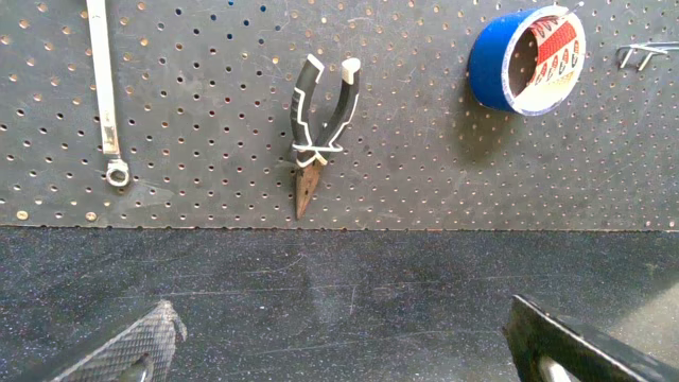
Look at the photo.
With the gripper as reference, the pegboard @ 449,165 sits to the right.
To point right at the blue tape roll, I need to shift 13 centimeters to the right and 6 centimeters up.
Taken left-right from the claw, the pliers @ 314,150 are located 3 centimeters to the left.
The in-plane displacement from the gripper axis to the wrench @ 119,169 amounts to 20 centimeters to the left and 4 centimeters down.
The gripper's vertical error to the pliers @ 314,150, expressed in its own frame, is 3 centimeters down.
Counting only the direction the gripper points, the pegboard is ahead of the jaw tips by 30 centimeters.
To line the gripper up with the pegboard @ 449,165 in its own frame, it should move 11 centimeters to the right and 7 centimeters down.
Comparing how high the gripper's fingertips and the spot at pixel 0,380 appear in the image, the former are higher.
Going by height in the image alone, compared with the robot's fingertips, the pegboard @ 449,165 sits higher.
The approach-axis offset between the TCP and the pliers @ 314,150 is 22 centimeters.
